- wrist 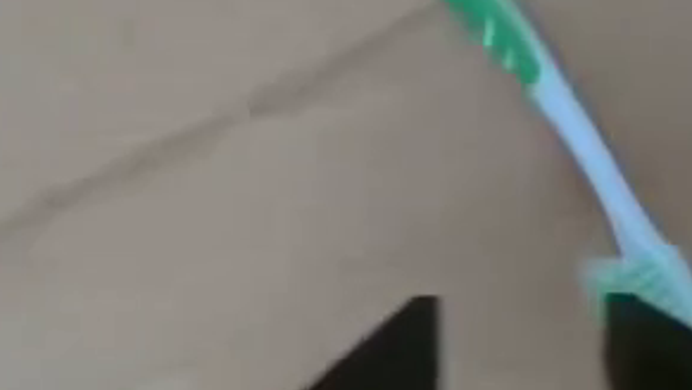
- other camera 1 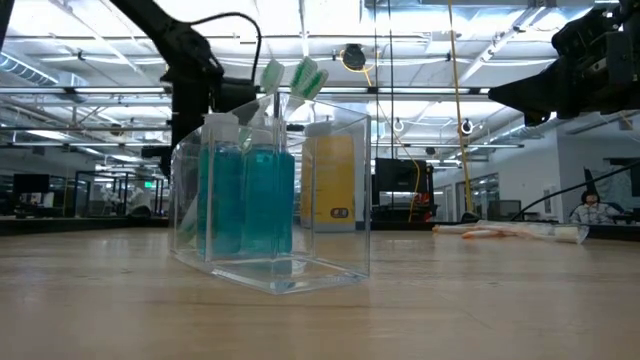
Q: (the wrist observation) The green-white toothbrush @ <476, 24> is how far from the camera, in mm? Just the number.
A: 149
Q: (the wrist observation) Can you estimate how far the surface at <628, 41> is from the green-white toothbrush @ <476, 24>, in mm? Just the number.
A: 29
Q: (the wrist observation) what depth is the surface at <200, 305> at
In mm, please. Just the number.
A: 179
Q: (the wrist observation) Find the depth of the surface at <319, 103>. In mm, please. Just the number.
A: 163
